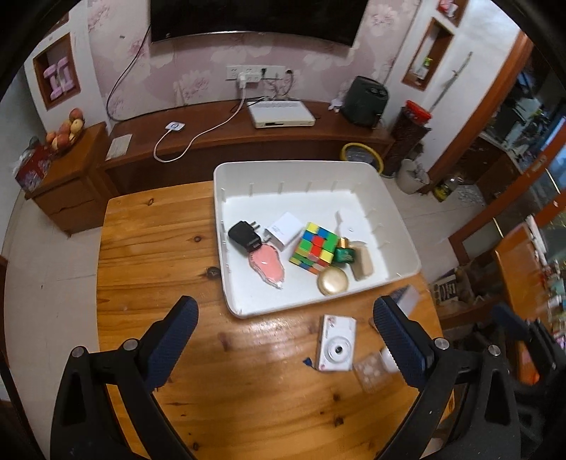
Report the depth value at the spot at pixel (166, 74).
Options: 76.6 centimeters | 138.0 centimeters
76.6 centimeters
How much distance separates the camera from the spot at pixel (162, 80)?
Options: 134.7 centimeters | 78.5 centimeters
78.5 centimeters
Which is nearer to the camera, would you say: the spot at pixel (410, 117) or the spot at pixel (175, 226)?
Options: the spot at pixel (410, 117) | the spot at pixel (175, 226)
the spot at pixel (175, 226)
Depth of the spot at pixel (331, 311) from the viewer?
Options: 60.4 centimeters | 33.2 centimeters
33.2 centimeters
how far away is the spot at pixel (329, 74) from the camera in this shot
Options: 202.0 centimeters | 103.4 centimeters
103.4 centimeters
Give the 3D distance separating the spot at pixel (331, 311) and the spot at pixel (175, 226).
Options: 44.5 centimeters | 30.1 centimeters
30.1 centimeters
